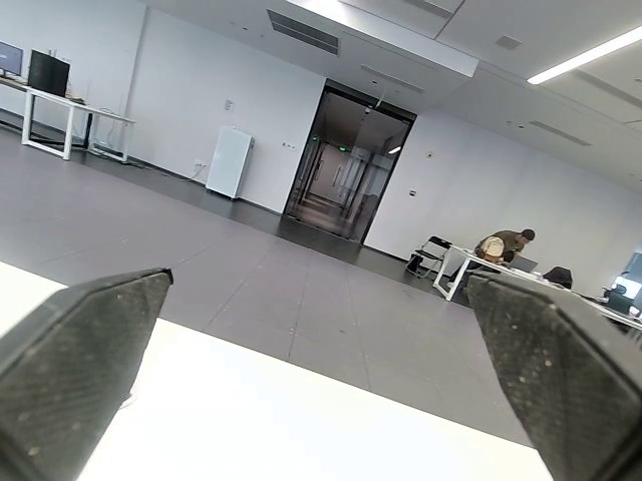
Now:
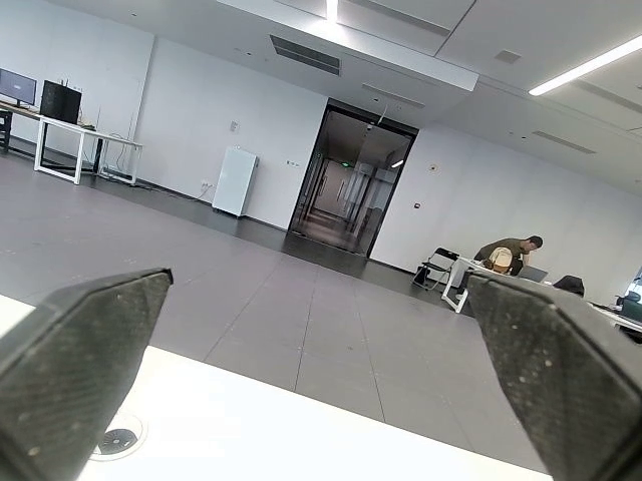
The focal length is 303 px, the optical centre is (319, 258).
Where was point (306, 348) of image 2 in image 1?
[298, 329]
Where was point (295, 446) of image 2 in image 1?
[285, 408]
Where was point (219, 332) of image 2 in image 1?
[211, 312]
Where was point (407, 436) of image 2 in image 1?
[392, 403]
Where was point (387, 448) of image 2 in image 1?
[373, 413]
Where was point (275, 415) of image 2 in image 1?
[266, 380]
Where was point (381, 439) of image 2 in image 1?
[367, 405]
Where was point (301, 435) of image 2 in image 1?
[291, 398]
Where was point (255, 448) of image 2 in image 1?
[247, 408]
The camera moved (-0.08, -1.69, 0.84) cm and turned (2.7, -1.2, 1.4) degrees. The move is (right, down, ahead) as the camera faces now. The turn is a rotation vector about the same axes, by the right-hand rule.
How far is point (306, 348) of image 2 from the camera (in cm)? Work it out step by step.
Same point in image 1: (298, 329)
Lens distortion: small
With the camera's turn undone = (298, 329) rotated by (-2.7, 1.2, -1.4) degrees = (306, 345)
Parallax in y = 345 - 348 = -3 px, too small to triangulate
Depth by eye ≈ 201.0 cm
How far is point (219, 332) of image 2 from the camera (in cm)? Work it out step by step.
Same point in image 1: (211, 312)
Lens distortion: small
With the camera's turn undone = (211, 312) rotated by (-2.7, 1.2, -1.4) degrees = (219, 329)
Parallax in y = 329 - 332 = -3 px, too small to triangulate
Depth by eye ≈ 186.6 cm
